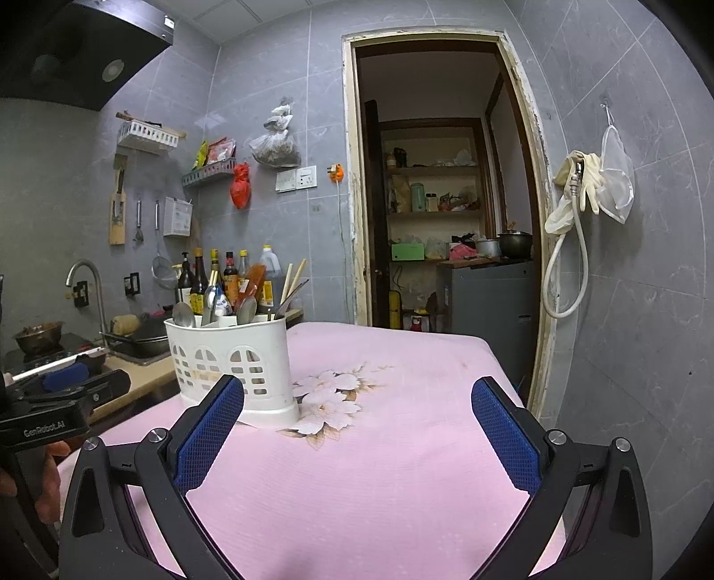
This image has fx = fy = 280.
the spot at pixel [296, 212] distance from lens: 39 inches
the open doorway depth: 83 inches
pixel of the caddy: [232, 357]
